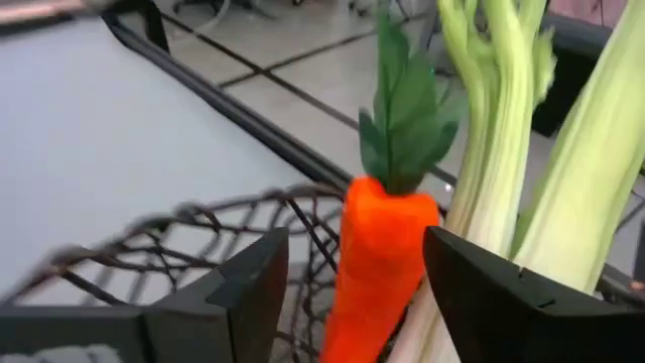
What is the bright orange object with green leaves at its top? It appears to be a carrot, possibly an artificial one.
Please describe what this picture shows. Two dark gripper fingers are positioned around an orange carrot with green leaves, beside pale green celery-like stalks and a dark wire basket, with a white surface and a tiled floor in the background.
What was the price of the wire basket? The photo cannot tell that.
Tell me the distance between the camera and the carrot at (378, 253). The carrot at (378, 253) sits 12.3 centimetres from the camera.
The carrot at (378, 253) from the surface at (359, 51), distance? Measured in 3D, the distance from the carrot at (378, 253) to the surface at (359, 51) is 258.8 centimetres.
